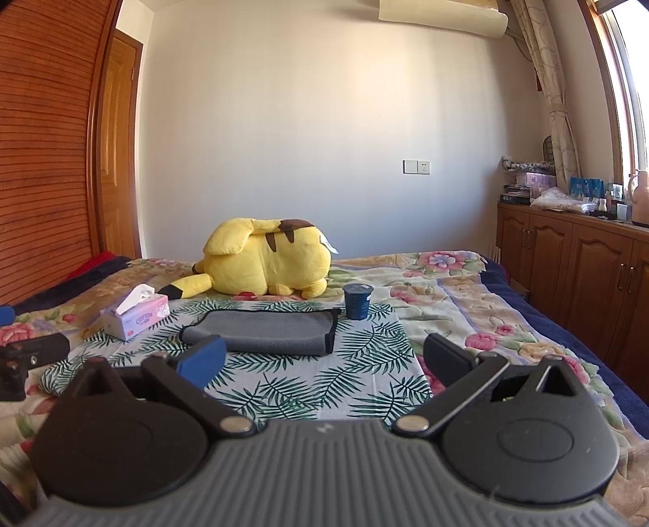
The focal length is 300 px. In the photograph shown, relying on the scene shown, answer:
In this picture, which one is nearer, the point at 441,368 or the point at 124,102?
the point at 441,368

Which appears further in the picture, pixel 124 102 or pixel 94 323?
pixel 124 102

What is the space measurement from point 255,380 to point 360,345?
20.5 cm

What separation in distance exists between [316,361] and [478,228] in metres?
1.69

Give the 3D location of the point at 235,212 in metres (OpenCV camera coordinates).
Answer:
(-0.583, -0.348, 1.852)

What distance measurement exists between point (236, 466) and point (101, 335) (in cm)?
68.2

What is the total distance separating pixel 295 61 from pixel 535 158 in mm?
1732

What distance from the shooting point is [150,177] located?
1.80m

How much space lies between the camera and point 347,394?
40.0 cm

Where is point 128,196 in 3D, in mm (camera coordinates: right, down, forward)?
(-1370, -486, 1711)

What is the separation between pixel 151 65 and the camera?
157.8cm

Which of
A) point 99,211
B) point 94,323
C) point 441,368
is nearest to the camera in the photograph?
point 441,368

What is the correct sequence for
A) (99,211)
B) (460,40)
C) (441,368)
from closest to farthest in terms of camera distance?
(441,368) < (99,211) < (460,40)

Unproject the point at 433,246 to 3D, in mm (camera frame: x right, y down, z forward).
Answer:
(681, -131, 1835)

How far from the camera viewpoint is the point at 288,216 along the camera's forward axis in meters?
1.85

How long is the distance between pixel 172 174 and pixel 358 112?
4.232 feet

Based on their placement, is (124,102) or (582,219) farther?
(124,102)

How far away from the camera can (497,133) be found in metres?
1.61

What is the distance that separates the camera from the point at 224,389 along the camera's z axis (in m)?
0.40

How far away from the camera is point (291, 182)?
5.872ft

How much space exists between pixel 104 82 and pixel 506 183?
226.1 centimetres

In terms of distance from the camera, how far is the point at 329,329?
582mm

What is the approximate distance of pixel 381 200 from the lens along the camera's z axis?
178.6 centimetres
